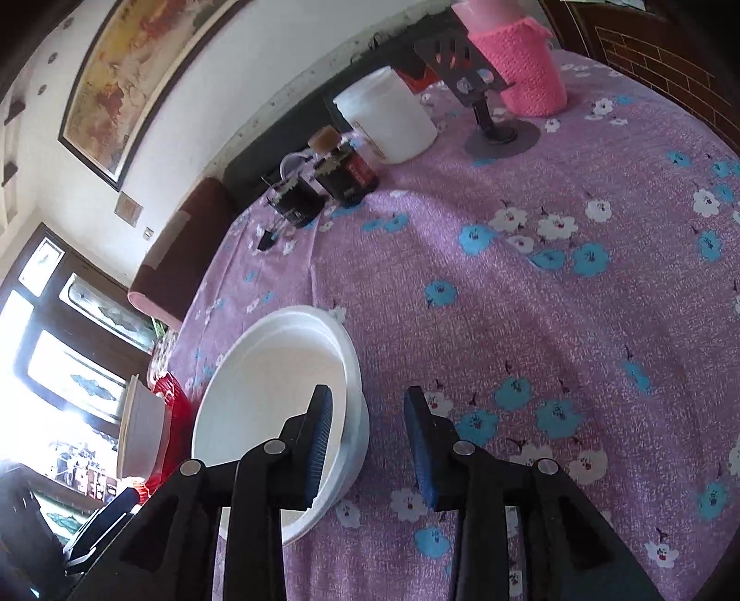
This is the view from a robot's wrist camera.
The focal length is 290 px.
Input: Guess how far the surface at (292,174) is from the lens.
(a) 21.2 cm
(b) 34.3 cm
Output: b
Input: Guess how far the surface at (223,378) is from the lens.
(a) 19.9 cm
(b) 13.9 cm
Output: a
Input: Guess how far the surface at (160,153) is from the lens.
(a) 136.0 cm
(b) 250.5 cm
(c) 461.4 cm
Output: a
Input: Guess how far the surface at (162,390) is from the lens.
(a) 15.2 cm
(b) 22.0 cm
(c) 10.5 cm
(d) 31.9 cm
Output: d
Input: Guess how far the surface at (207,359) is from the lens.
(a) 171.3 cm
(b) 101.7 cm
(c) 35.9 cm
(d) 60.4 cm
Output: c
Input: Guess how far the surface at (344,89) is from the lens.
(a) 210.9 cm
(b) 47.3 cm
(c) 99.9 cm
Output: c
